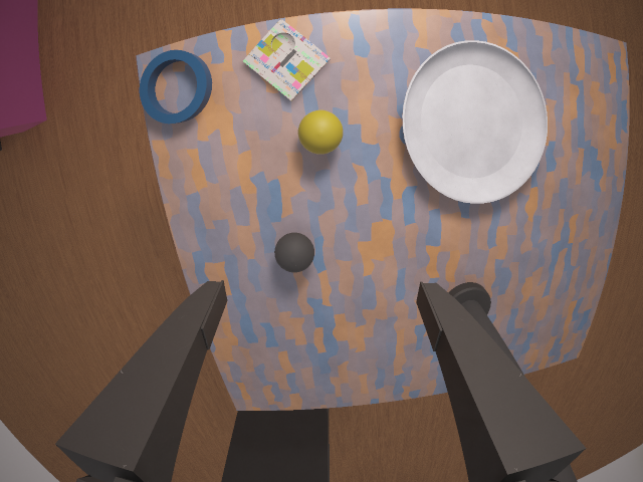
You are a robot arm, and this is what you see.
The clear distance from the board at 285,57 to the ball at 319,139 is 3.1 cm.
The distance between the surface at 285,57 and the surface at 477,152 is 29.5 cm.
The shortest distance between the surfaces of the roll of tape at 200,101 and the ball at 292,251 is 21.0 cm.
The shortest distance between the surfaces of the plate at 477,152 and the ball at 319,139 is 7.7 cm.
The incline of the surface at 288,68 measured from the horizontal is 0°.
